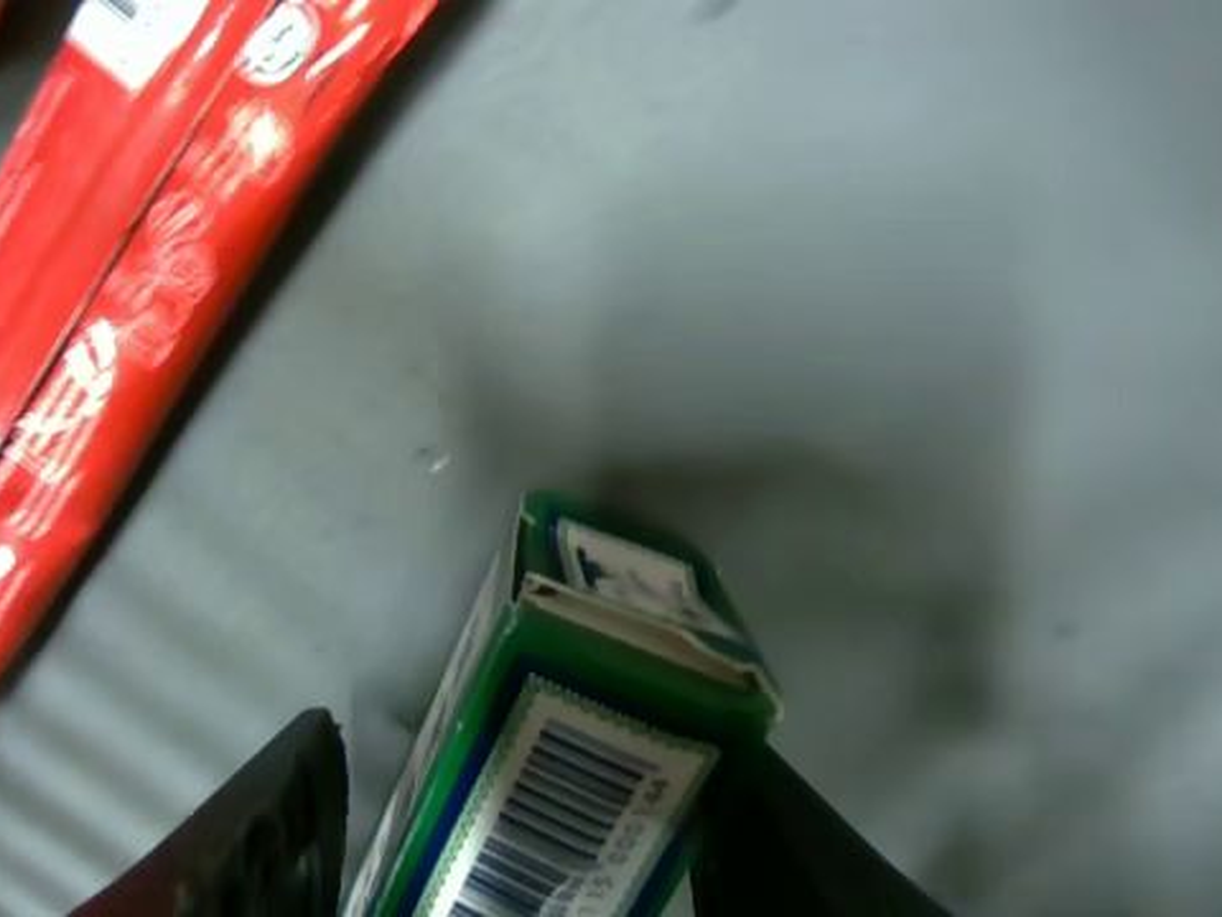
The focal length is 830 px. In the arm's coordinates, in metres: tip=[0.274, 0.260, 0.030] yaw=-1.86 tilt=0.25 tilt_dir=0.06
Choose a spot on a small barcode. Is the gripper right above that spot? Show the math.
Small barcode: at (579, 785)
Where the gripper would land: (512, 752)
Offset right in the picture ≈ 0.007 m
Offset up in the picture ≈ 0.011 m (as if seen from straight overhead; perspective puts the point's pixel below the landing spot)
Picture right, in the arm's axes = (cos(yaw), sin(yaw)) = (cos(-1.86), sin(-1.86)) = (-0.285, -0.958)
Picture up, in the arm's axes = (-sin(yaw), cos(yaw)) = (0.958, -0.285)
Move = offset right * picture right + offset up * picture up = 0.007 * (-0.285, -0.958) + 0.011 * (0.958, -0.285) = (0.009, -0.010) m
New position = tip + move = (0.274, 0.260) + (0.009, -0.010) = (0.283, 0.250) m
Distance to move = sqrt(0.009^2 + (-0.010)^2) = 0.013 m
Lined up (within 0.02 m)? 0.013 < 0.02, so yes
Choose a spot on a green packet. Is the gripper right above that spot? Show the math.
Green packet: at (607, 686)
Where the gripper would land: (512, 752)
Offset right in the picture ≈ 0.010 m
Offset up in the picture ≈ 0.021 m
Picture right, in the arm's axes = (cos(yaw), sin(yaw)) = (cos(-1.86), sin(-1.86)) = (-0.285, -0.958)
Picture up, in the arm's axes = (-sin(yaw), cos(yaw)) = (0.958, -0.285)
Move = offset right * picture right + offset up * picture up = 0.010 * (-0.285, -0.958) + 0.021 * (0.958, -0.285) = (0.017, -0.016) m
New position = tip + move = (0.274, 0.260) + (0.017, -0.016) = (0.291, 0.244) m
Distance to move = sqrt(0.017^2 + (-0.016)^2) = 0.023 m
Lined up (within 0.02 m)? 0.023 >= 0.02, so no
